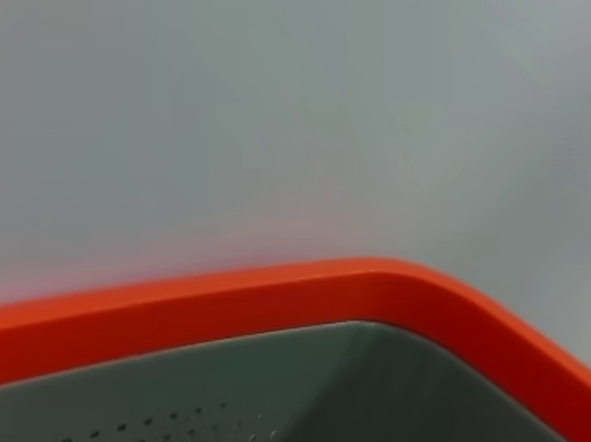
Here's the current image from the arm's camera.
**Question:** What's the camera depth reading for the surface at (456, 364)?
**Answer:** Somewhere near 36.3 cm.

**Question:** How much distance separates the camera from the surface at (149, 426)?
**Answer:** It's 32.7 cm away.

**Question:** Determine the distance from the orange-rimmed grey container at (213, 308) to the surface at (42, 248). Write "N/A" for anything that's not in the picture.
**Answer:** 6.7 cm

